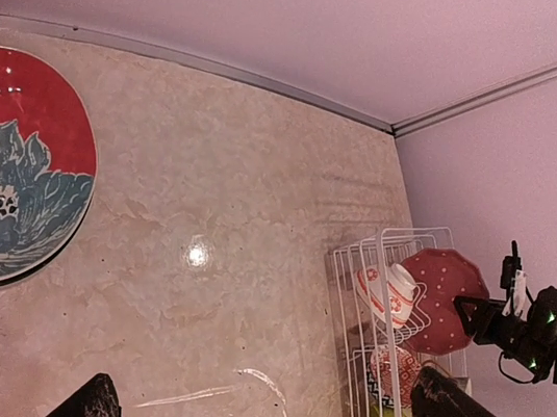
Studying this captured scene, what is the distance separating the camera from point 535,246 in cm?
68.0

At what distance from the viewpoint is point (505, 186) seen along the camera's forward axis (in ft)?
2.423

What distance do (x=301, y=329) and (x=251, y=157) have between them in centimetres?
25.1

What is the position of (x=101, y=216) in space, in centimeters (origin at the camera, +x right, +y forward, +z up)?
(-17.7, 34.1, -0.8)

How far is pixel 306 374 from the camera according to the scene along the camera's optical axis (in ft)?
1.596

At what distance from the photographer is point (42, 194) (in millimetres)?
273

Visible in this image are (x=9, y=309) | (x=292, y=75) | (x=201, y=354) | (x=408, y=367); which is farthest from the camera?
(x=292, y=75)

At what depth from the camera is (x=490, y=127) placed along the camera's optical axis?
2.506ft

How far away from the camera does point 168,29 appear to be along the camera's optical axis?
0.432 metres

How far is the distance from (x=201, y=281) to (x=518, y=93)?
2.636 feet

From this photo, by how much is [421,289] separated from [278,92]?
430 millimetres

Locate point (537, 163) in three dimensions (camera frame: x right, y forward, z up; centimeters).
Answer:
(58.4, 68.3, 10.1)

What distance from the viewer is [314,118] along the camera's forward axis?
644mm

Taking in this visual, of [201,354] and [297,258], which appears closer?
[201,354]

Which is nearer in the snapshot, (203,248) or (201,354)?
(201,354)

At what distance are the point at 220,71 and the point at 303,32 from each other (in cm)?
13.5

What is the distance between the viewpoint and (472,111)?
2.616ft

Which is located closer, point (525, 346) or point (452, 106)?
point (525, 346)

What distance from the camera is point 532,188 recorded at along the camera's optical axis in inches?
27.23

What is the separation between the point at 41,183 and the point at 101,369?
0.183 m

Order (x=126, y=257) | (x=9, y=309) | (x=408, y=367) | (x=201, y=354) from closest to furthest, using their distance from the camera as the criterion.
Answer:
(x=9, y=309)
(x=126, y=257)
(x=201, y=354)
(x=408, y=367)

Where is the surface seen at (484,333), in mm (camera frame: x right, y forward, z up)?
(323, 490, -192)
